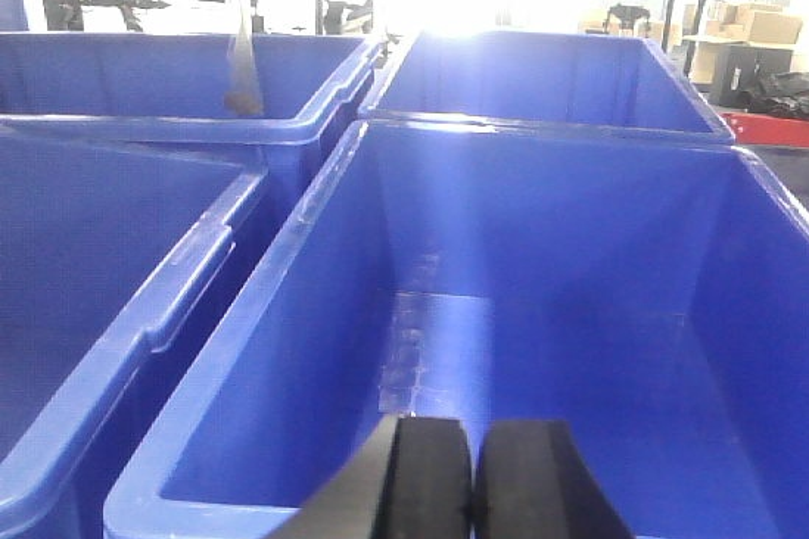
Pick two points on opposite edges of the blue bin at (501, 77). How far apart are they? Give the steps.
Real size ≈ 33.6 cm
Opposite edges: (385, 69), (695, 92)
Size in the image = √((695 - 385)² + (92 - 69)²) = 311 px
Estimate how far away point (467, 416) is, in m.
0.550
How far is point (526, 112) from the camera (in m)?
1.057
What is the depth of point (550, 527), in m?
0.091
